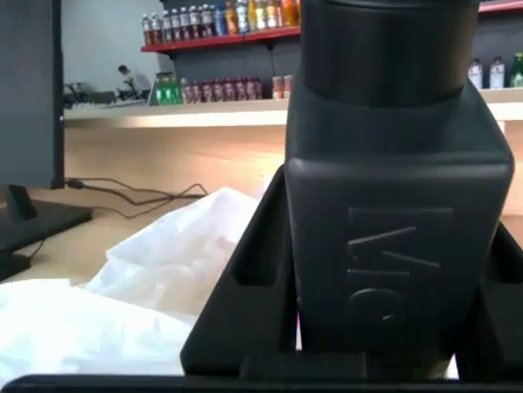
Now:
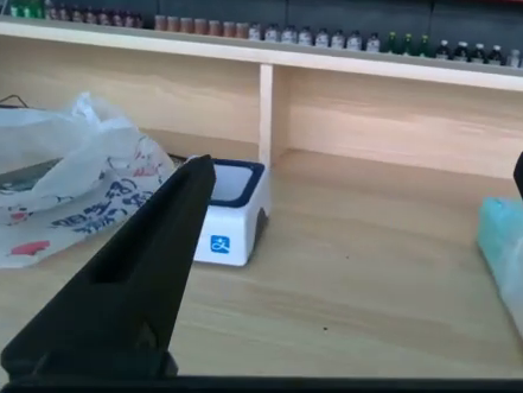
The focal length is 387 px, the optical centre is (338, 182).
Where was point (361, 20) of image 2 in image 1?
[479, 46]
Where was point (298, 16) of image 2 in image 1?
hidden
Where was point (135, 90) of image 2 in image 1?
hidden
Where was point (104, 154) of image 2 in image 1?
hidden
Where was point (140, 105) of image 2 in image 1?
hidden
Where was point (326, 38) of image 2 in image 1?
hidden
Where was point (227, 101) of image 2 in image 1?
hidden
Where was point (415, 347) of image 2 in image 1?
out of view
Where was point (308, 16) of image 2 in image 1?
hidden
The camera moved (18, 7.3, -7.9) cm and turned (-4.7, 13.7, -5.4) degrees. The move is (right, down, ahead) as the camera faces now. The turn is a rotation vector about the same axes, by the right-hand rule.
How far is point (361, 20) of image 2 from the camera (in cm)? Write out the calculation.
Same point in image 1: (479, 46)
Lens distortion: small
With the camera's turn undone = (479, 46) rotated by (4.7, -13.7, 5.4) degrees = (397, 28)
Disparity in x = 397 - 361 = 36 px
Pixels from centre = 397 - 338 = 59 px
Depth = (focal length × move right - pixels from centre × move ahead) / disparity = (387 × 18 - 59 × (-7.9)) / 36 = (6966 - (-466.1)) / 36 = 7432.1 / 36 = 206.4 cm
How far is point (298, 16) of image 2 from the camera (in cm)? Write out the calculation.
Same point in image 1: hidden, so can't triangulate
Depth ≈ 209.1 cm
